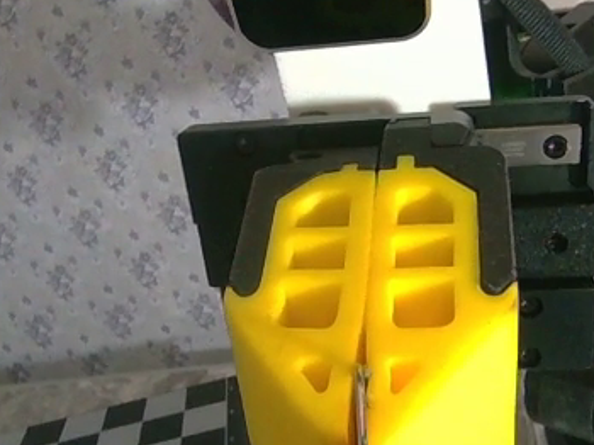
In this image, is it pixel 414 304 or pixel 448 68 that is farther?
pixel 448 68

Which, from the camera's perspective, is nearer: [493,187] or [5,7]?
[493,187]

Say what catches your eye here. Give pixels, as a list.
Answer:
- thin silvery keyring (360,413)

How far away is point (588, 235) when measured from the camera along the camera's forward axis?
15.6 cm

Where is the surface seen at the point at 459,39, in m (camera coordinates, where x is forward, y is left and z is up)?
(0.155, -0.038, 0.042)

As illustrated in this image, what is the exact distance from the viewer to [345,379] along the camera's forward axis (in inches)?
3.92

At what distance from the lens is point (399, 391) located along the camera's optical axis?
9.7cm

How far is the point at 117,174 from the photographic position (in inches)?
31.22

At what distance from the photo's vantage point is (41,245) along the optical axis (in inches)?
33.37

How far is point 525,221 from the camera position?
6.23 inches

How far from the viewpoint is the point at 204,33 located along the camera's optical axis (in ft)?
2.346

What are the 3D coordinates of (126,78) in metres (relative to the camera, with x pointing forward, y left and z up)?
(0.749, 0.184, 0.155)

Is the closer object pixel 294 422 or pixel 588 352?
pixel 294 422

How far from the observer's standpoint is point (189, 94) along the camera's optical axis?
742 millimetres

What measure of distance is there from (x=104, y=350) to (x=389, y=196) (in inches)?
32.70

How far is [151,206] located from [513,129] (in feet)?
2.234

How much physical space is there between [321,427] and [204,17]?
66.6cm

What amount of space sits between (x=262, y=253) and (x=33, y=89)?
2.381ft
